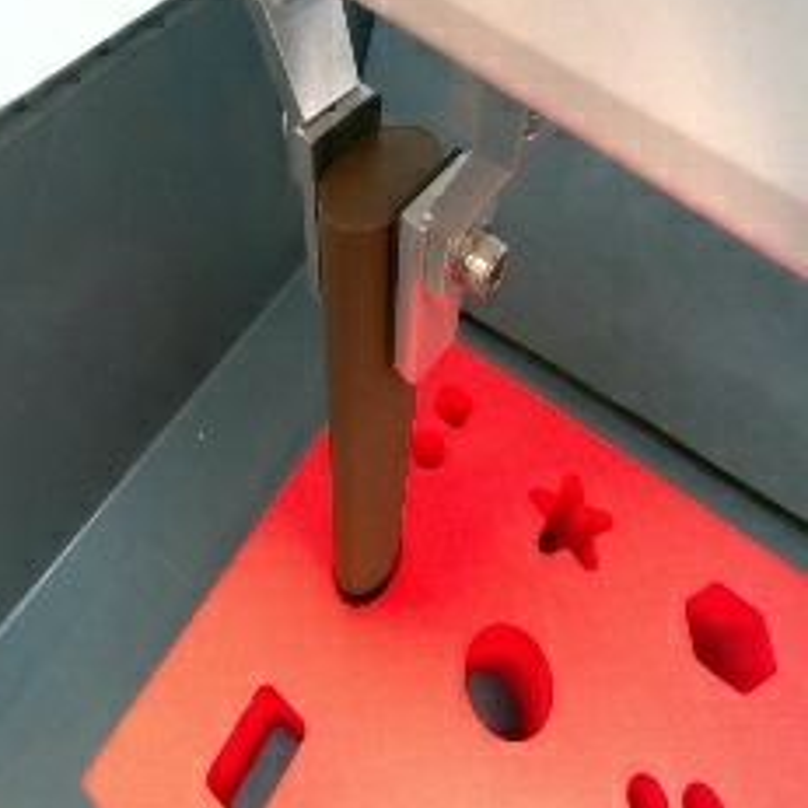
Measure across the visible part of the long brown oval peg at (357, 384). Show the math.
Actual size ≈ 14.9 cm
Endpoints: (335, 587), (385, 132)
Size in pixels = √((385 − 335)² + (587 − 132)²) = 458 px
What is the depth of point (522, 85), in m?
0.08
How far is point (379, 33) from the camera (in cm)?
38.6
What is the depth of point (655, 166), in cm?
7.0
